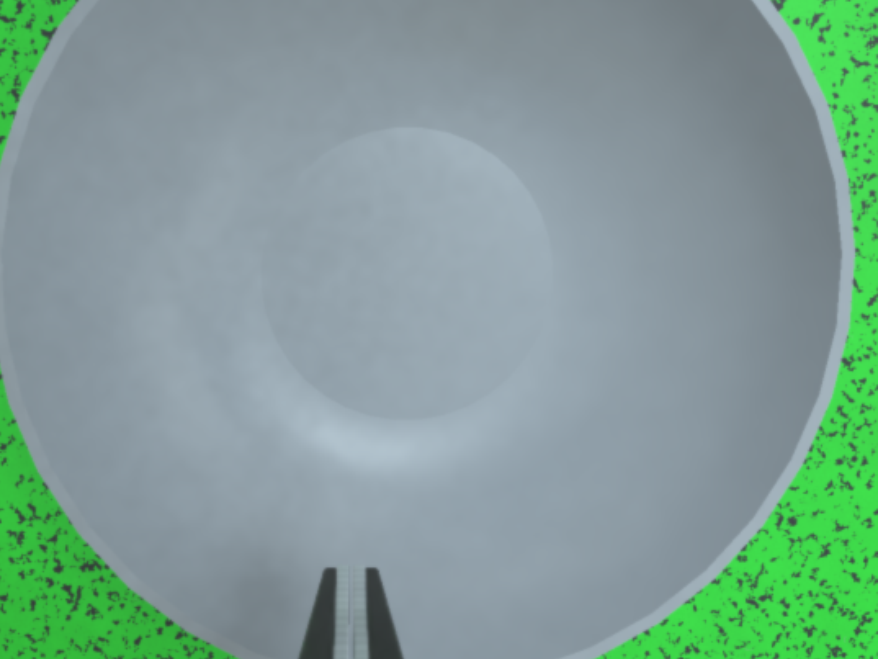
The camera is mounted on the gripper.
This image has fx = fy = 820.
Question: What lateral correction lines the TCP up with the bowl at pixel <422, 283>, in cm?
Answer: right 2

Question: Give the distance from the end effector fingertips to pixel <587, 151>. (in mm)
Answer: 128

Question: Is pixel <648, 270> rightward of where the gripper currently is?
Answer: yes

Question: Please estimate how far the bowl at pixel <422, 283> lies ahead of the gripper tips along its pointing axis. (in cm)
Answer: 7

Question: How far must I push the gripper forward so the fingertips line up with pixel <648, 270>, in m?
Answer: 0.06

